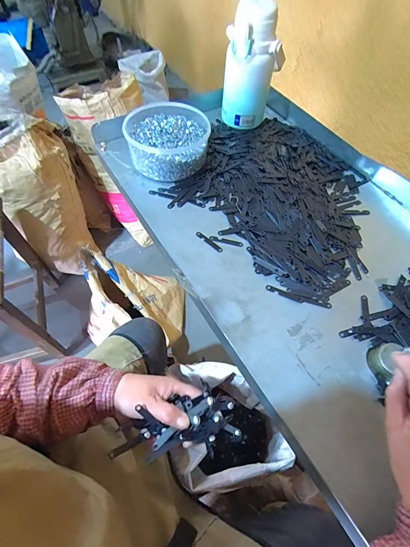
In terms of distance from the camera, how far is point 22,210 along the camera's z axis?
1.06 meters

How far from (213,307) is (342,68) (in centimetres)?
140.3

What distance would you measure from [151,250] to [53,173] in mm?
577

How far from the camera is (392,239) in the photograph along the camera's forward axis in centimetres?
47.0

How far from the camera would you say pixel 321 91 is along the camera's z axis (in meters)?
1.38

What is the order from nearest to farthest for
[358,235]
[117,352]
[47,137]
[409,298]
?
[409,298] < [358,235] < [117,352] < [47,137]

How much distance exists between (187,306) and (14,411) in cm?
97.8

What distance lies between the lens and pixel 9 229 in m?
0.98

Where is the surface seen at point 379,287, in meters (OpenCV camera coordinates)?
(0.249, 0.020, 0.418)

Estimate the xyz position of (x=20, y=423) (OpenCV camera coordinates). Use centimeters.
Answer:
(-21.2, 17.3, 33.5)

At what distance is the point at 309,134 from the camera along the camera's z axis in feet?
2.02

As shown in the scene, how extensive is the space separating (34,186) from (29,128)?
19.4 cm

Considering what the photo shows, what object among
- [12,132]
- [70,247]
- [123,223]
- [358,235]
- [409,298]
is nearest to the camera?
[409,298]

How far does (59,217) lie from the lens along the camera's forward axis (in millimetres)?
1187

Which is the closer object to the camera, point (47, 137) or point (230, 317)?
point (230, 317)

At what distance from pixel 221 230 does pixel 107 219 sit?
50.85 inches

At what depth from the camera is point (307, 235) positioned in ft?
1.46

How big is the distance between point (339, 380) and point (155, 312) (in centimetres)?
86.2

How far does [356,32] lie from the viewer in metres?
1.15

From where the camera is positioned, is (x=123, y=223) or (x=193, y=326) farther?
(x=123, y=223)

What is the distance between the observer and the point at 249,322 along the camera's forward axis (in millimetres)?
382

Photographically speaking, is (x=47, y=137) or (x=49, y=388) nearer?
(x=49, y=388)

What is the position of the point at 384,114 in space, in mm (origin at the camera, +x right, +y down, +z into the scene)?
(722, -639, 1178)
